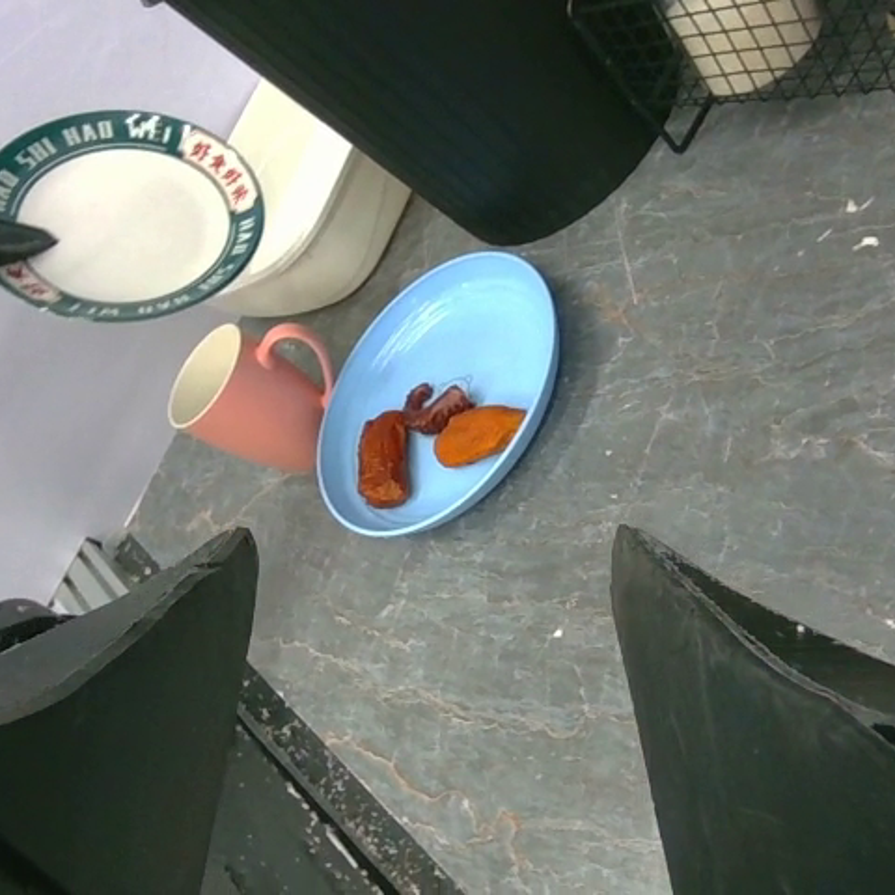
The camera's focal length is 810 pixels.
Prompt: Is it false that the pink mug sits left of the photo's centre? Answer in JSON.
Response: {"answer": "no"}

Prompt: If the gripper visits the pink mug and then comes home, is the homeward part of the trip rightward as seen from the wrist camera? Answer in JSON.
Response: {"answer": "yes"}

